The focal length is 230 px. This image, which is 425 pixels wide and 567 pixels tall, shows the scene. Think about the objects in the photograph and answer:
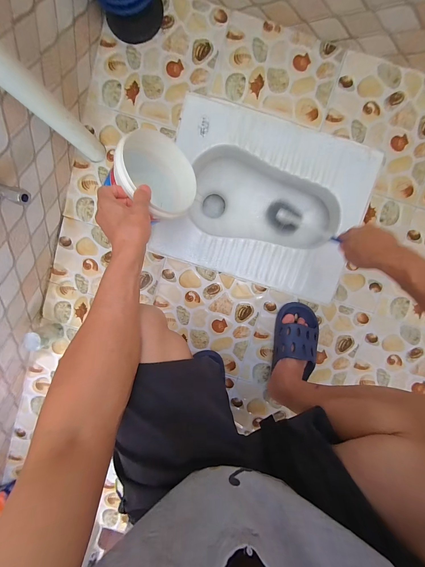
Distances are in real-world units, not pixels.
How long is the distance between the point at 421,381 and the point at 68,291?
103.4cm

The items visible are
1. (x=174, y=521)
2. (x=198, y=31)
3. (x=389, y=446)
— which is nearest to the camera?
(x=174, y=521)

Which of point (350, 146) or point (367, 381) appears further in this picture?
point (367, 381)

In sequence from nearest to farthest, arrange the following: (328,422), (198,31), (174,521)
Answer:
1. (174,521)
2. (328,422)
3. (198,31)

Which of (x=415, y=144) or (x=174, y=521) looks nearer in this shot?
(x=174, y=521)

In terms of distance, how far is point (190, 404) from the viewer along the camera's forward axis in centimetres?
35.6

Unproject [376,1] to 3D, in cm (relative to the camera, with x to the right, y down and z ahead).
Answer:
(33.3, -57.1, 45.8)

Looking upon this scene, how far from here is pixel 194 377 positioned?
36.9 cm

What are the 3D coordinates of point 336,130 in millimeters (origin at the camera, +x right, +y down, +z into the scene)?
(320, -395, 582)

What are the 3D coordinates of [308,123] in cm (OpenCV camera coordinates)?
(24.7, -41.2, 58.3)

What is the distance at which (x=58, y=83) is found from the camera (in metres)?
0.49

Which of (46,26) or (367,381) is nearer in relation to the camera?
(46,26)

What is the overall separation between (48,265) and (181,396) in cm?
53.6

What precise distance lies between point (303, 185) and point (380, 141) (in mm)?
210

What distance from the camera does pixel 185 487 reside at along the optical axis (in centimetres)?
26.4

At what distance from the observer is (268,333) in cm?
64.3

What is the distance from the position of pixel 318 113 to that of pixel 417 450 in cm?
70.0

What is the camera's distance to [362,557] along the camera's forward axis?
179 mm

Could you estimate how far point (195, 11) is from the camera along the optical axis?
0.56 metres

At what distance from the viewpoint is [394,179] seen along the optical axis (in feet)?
1.92

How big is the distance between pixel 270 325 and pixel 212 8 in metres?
0.82

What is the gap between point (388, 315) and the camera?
24.61 inches

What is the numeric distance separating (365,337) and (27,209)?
910 millimetres
